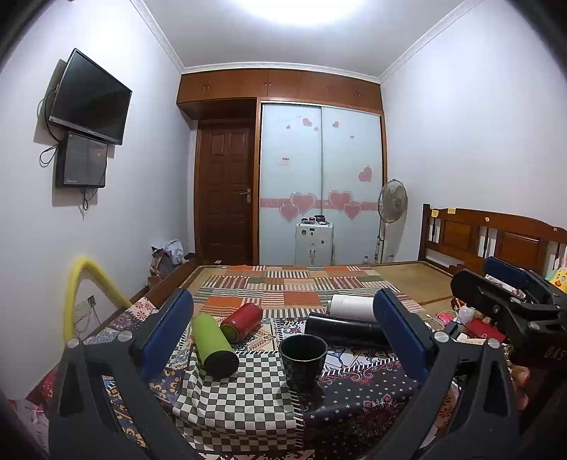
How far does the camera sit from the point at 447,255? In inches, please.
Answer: 53.8 inches
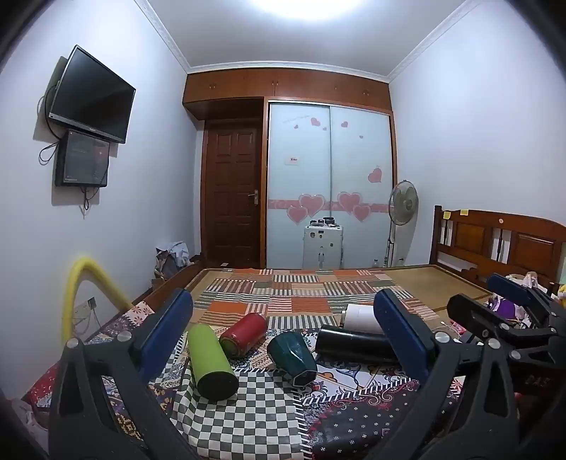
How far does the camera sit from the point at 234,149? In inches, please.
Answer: 110.7 inches
